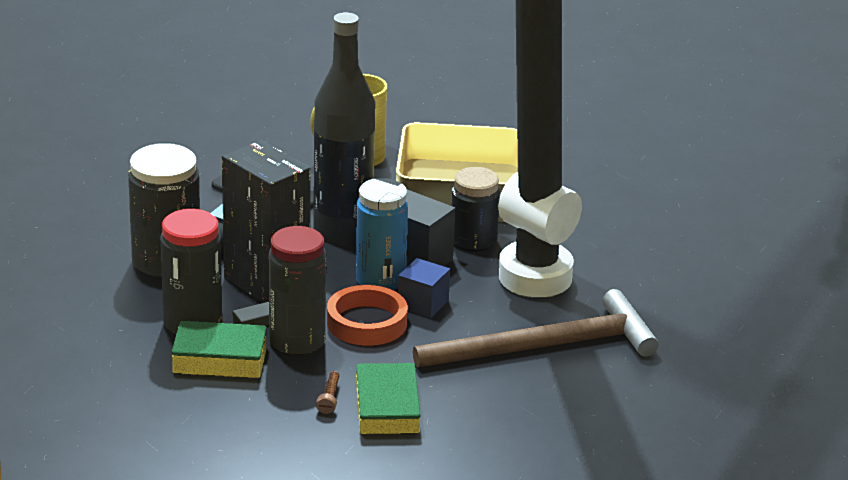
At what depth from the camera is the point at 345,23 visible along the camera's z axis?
8.905 feet

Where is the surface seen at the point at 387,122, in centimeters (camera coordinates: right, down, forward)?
(-5.1, -16.4, 313.8)

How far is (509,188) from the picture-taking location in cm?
272.8

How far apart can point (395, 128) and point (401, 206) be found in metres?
0.43

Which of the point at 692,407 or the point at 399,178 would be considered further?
the point at 399,178

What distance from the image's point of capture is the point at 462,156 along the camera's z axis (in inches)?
119.62

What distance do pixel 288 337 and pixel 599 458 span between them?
0.40 metres

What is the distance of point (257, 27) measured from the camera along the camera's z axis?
338.6 centimetres

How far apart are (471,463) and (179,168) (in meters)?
0.54

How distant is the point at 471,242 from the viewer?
283.4 centimetres

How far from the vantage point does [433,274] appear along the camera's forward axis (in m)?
2.71

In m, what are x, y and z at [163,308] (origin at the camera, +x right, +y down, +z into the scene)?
(-0.309, 0.081, 2.659)

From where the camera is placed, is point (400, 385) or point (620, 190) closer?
point (400, 385)

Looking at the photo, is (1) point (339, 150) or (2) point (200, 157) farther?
(2) point (200, 157)

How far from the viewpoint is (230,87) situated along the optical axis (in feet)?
10.55

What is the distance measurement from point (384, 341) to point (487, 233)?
25.0cm

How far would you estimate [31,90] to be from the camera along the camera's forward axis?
318.8 cm

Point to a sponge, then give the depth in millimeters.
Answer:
(219,349), 2583 millimeters
